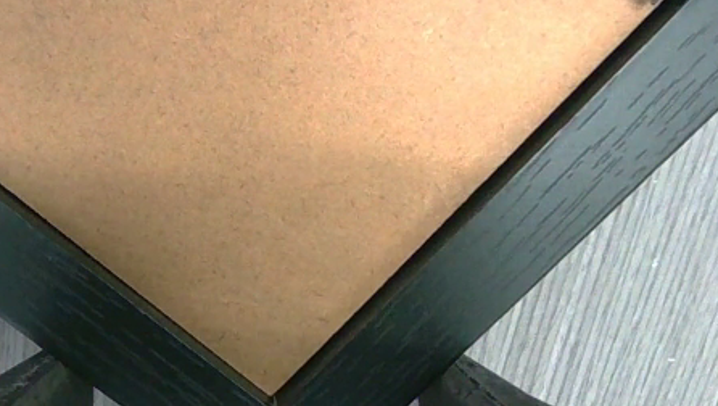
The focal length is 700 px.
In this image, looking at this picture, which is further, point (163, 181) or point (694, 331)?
point (694, 331)

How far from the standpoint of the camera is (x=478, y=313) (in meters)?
0.13

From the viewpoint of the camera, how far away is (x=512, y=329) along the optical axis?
15.4 centimetres

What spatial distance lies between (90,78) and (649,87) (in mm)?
90

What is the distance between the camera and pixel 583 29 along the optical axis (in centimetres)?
12.1

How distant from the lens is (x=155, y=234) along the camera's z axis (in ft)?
0.39

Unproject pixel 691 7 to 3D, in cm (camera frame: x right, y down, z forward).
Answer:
(5.1, -3.0, 11.9)

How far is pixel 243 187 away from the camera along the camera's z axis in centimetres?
11.9

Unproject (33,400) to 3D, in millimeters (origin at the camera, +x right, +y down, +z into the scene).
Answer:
(-51, 31, 101)

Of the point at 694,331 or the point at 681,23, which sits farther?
the point at 694,331

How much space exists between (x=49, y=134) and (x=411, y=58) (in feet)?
0.20

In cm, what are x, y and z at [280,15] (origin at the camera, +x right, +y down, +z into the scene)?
(-1.3, -3.0, 11.4)

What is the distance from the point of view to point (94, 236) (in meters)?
0.12

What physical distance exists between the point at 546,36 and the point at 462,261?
0.04 meters

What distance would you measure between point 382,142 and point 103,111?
0.154ft

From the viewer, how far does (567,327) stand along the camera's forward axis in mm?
156

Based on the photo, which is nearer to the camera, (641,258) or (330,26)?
(330,26)

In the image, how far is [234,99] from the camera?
0.379 ft

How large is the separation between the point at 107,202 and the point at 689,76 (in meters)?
0.10

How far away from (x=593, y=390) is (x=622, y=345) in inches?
0.47

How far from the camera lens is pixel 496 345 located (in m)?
0.15
